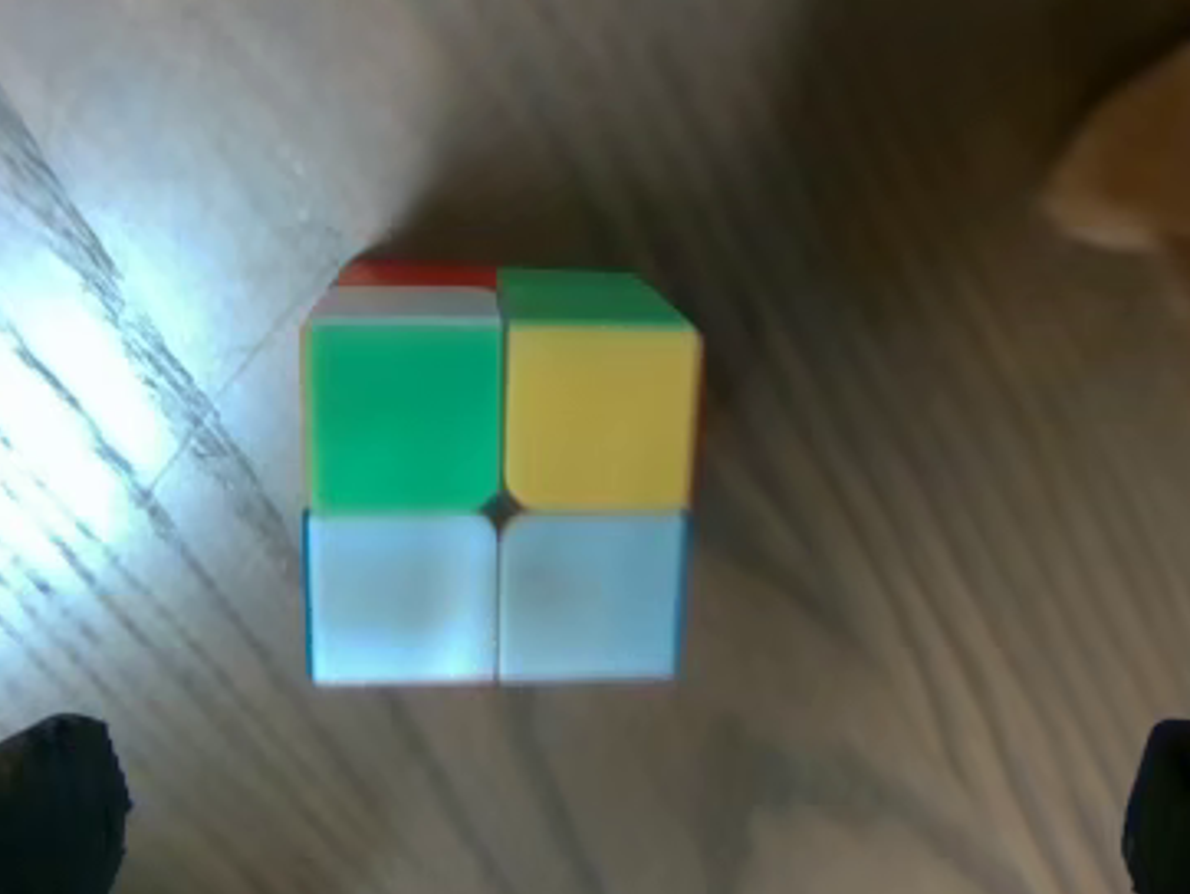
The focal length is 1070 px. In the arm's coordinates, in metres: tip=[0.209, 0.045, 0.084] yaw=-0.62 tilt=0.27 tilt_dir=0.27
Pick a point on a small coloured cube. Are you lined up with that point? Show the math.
Small coloured cube: at (504, 478)
Where the gripper would land: (541, 569)
Gap right in the image ≈ -0.004 m
Gap up in the image ≈ 0.013 m
Image right, in the arm's axes = (cos(yaw), sin(yaw)) = (cos(-0.62), sin(-0.62)) = (0.814, -0.581)
Image up, in the arm's axes = (-sin(yaw), cos(yaw)) = (0.581, 0.814)
Move = gap right × image right + gap up × image up = -0.004 × (0.814, -0.581) + 0.013 × (0.581, 0.814) = (0.004, 0.013) m
New position = tip + move = (0.209, 0.045) + (0.004, 0.013) = (0.213, 0.058) m
Distance to move = √(0.004² + 0.013²) = 0.014 m
Lined up (within 0.02 m)? 0.014 < 0.02, so yes
